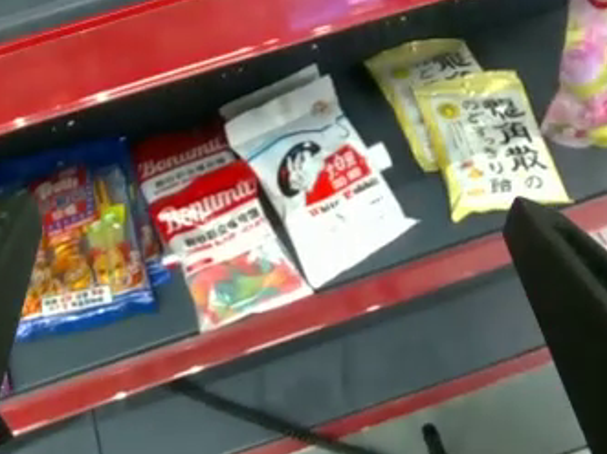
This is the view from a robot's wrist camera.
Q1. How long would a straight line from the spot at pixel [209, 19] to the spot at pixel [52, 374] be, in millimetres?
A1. 462 millimetres

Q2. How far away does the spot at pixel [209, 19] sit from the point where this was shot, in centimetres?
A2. 29 centimetres

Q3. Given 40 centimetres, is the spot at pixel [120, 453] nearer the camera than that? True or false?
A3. False

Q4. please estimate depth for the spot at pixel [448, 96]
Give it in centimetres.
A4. 76 centimetres

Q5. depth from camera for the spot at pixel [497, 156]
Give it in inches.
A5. 28 inches

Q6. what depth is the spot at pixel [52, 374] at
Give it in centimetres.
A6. 61 centimetres

